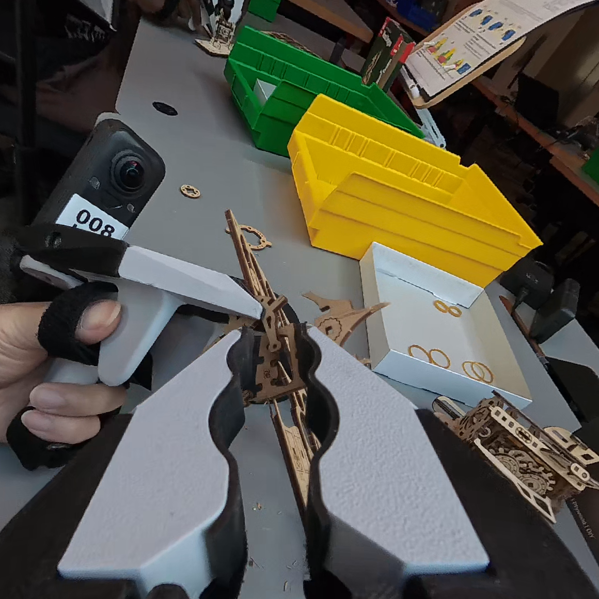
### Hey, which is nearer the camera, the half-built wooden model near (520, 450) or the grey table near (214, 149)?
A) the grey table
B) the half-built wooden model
B

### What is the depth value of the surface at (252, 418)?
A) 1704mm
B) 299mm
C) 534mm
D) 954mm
B

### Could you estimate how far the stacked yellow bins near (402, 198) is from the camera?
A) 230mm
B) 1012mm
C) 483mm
C

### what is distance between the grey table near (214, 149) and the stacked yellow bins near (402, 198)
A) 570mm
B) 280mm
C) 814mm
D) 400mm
B

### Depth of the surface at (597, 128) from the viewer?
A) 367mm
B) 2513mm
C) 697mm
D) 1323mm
B

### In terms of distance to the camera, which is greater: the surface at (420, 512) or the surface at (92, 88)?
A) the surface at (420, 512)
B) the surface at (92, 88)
B

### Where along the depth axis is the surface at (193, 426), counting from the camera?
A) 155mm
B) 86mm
B

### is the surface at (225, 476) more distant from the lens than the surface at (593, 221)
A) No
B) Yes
A

